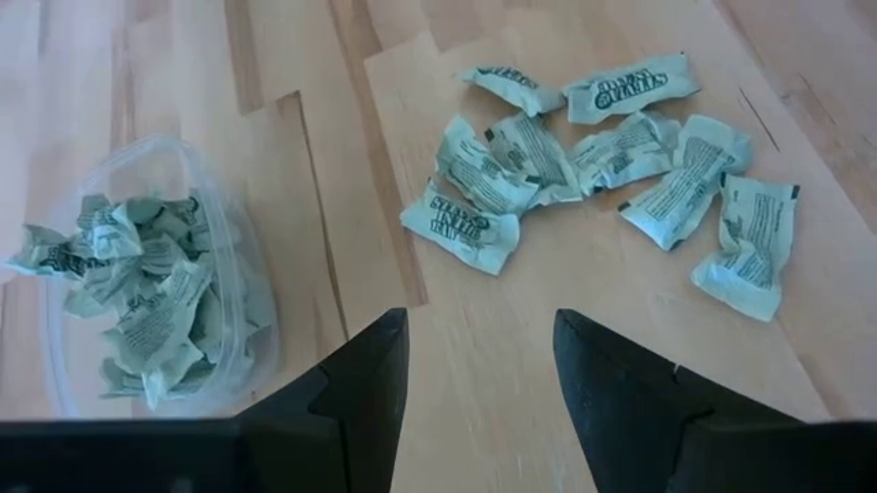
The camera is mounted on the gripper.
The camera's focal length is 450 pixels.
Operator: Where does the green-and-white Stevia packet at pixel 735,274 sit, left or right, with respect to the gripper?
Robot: right
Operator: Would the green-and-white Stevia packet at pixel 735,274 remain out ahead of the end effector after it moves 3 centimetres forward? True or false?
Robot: True
